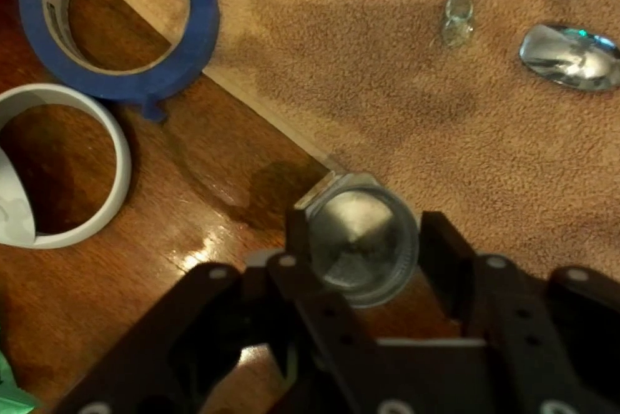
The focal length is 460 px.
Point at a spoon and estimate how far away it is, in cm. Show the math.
Location: (570, 57)
Edge pixels: (594, 91), (607, 39)
Apparent size = sqrt((607 - 594)^2 + (91 - 39)^2) = 54 px
True size ≈ 3.3 cm
Depth = focal length * true size / apparent size = 460 * 3.3 / 54 = 28.1 cm
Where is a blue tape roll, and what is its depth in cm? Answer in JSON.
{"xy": [121, 27], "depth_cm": 28.1}
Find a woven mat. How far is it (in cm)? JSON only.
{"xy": [450, 114], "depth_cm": 28.8}
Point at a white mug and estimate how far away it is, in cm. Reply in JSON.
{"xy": [56, 165], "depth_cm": 28.0}
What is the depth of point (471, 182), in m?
0.289
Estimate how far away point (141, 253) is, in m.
0.283
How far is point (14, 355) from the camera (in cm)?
27.9
